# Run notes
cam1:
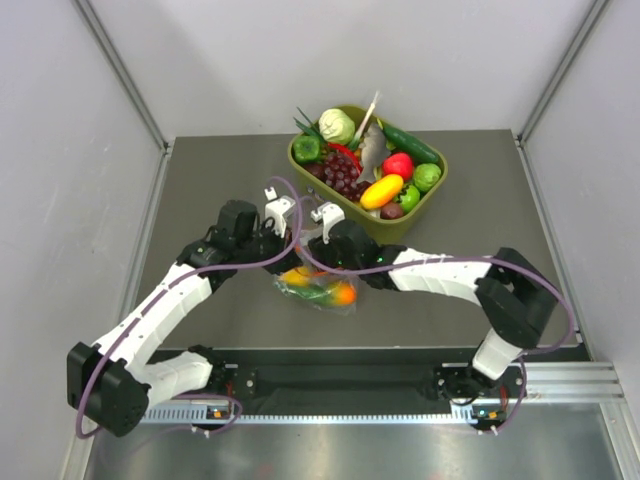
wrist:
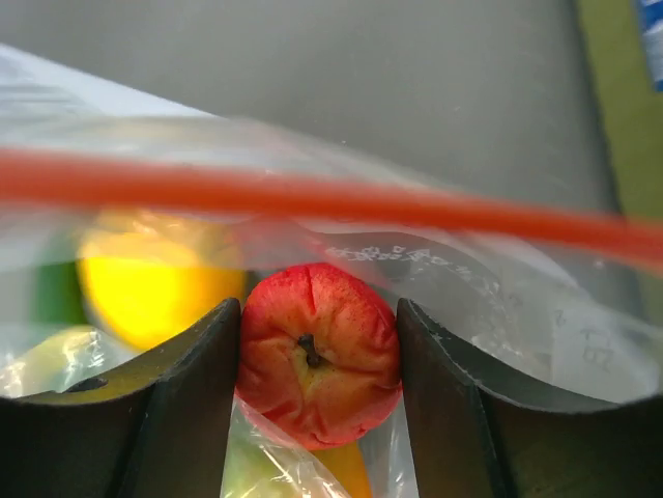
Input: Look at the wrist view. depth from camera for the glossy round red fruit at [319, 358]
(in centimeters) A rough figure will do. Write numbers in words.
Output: thirteen centimetres
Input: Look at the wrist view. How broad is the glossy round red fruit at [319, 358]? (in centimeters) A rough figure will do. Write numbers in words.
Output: five centimetres
